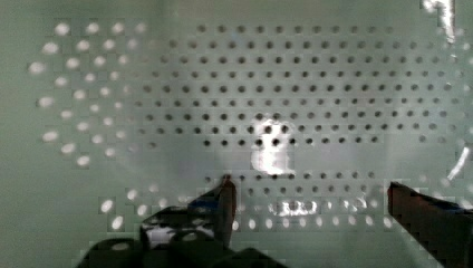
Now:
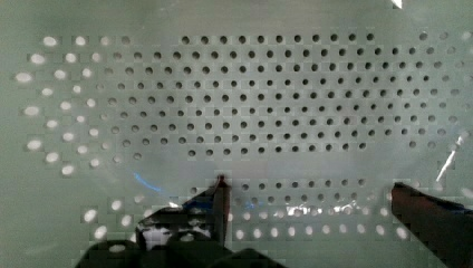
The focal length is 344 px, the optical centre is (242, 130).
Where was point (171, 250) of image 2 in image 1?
on the gripper
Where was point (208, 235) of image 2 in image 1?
on the gripper
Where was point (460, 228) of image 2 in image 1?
on the gripper
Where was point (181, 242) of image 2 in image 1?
on the gripper
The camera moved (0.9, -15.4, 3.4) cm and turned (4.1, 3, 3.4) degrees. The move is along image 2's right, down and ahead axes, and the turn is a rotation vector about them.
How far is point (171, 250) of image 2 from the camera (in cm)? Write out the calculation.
In image 1: it moves with the camera, so can't triangulate
Estimated depth ≈ 10.1 cm
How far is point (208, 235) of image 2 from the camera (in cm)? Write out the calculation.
In image 1: it moves with the camera, so can't triangulate
Estimated depth ≈ 10.6 cm
